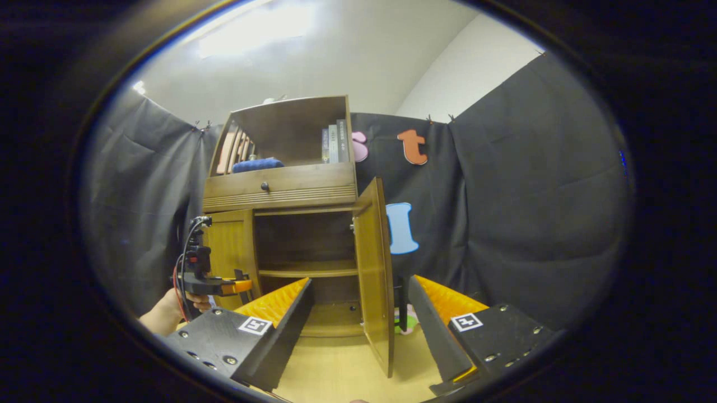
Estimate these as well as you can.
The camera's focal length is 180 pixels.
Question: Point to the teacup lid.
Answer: not in this picture

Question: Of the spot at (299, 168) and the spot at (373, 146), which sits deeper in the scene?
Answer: spot at (373, 146)

